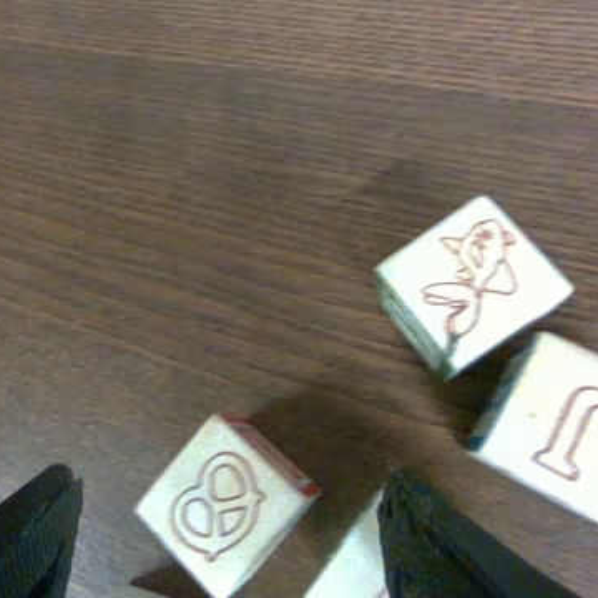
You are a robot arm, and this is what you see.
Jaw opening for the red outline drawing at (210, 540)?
~16 millimeters
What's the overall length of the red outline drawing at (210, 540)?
~23 millimeters
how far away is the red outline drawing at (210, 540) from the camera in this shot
~122 millimeters
